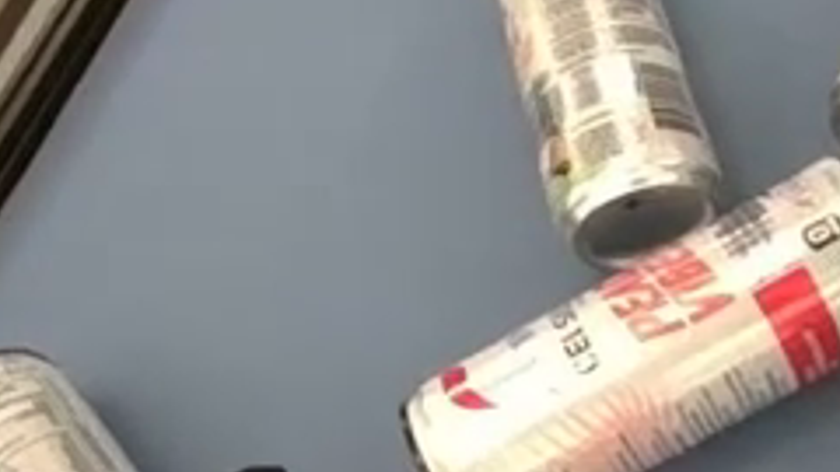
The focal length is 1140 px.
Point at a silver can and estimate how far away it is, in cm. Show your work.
Position in the image: (628, 166)
Edge pixels: (521, 77), (670, 27)
Size in pixels = √((670 − 521)² + (77 − 27)²) = 157 px
Actual size ≈ 5.3 cm
Depth = focal length × actual size ÷ size in pixels = 1140 × 5.3 ÷ 157 = 38.5 cm
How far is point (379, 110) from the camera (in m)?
0.468
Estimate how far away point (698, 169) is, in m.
0.358
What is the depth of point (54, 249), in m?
0.500
